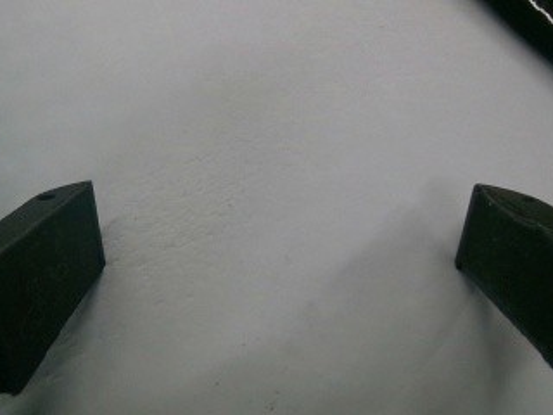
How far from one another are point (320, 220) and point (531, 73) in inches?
3.73

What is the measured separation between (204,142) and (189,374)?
0.207 ft

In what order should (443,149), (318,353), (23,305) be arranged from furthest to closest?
(443,149) → (318,353) → (23,305)

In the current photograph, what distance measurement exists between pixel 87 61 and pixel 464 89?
0.12 meters

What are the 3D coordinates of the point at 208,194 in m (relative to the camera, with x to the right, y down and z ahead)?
(-0.019, -0.004, 0.104)

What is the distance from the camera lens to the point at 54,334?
0.07 meters

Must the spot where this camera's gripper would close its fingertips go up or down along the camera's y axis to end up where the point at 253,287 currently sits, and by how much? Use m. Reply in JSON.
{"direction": "down", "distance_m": 0.018}

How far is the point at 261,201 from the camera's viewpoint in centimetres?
10.4

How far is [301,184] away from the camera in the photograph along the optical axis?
0.352 feet

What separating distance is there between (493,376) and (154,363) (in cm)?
7.9

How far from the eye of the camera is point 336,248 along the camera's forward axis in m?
0.10

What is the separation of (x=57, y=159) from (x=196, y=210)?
0.144 feet

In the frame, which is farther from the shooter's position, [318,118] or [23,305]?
[318,118]

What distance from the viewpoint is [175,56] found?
12.3 centimetres

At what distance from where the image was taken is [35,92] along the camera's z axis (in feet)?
0.37

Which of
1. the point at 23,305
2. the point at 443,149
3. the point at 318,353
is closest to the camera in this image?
the point at 23,305

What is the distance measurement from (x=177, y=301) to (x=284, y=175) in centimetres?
4.5

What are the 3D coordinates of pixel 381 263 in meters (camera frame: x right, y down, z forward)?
(0.027, 0.015, 0.099)

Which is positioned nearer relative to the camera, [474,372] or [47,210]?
[47,210]

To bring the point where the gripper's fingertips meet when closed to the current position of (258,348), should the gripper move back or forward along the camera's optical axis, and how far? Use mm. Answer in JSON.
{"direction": "back", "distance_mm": 23}

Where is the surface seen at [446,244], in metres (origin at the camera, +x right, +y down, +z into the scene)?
(0.046, 0.010, 0.103)

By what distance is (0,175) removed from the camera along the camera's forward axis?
0.334 ft

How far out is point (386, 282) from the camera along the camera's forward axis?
0.10 metres

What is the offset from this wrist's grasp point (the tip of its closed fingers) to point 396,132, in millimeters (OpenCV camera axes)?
(33, -25, 5)

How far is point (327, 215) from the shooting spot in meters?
0.10

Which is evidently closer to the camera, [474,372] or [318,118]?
[474,372]

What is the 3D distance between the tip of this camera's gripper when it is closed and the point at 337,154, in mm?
23
